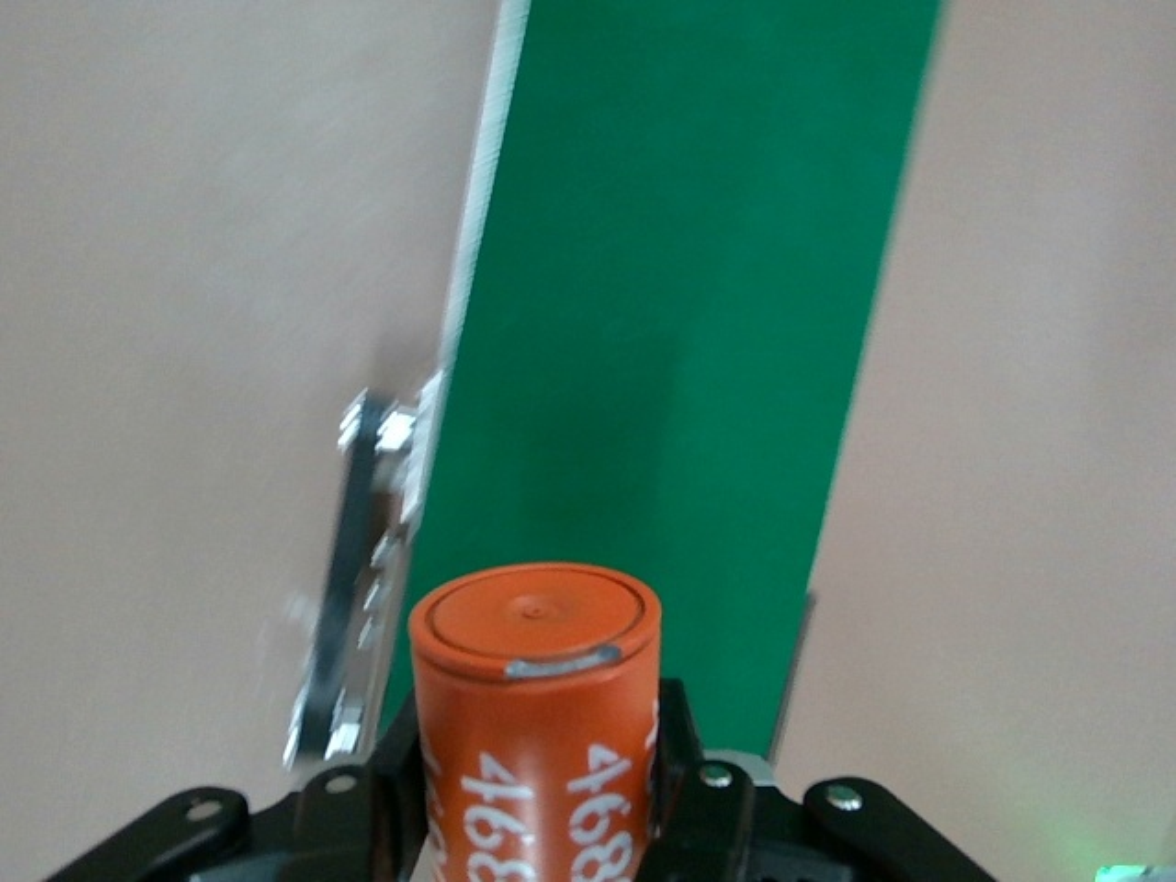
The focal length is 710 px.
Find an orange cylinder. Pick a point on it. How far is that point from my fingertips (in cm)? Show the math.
Where the fingertips would meet: pixel (549, 718), depth ≈ 16.4 cm
Orange cylinder: pixel (533, 653), depth ≈ 11.6 cm
Ahead = object depth − fingertip depth = 11.6 − 16.4 = -4.8 cm
Right of the fingertips ≈ 0.1 cm
Down from the fingertips ≈ -2.9 cm
Straight-line distance = √(ahead² + right² + down²) = √((-4.8)² + 0.1² + (-2.9)²) = 5.6 cm
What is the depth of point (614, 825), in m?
0.119
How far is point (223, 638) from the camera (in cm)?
28.5
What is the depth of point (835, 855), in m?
0.099
